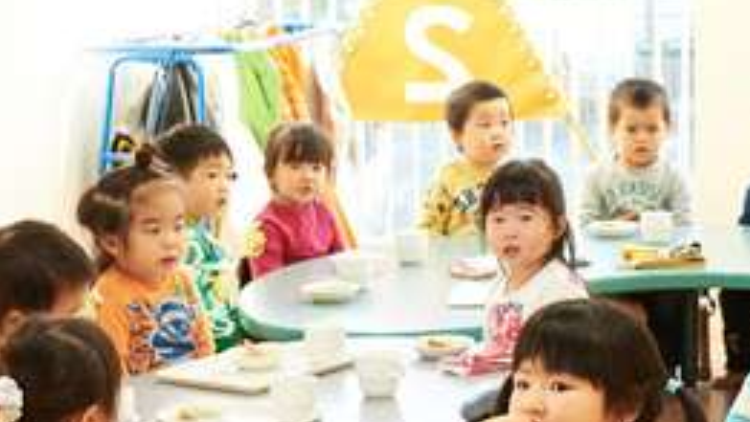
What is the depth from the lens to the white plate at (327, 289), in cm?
532.0
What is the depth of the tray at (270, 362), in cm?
435.5
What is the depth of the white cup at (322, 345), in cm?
441.0
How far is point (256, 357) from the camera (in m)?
4.461
